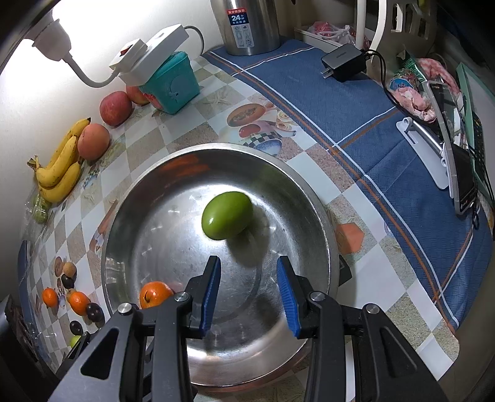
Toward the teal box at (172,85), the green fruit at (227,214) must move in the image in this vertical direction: up.
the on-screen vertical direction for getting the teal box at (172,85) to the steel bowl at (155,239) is down
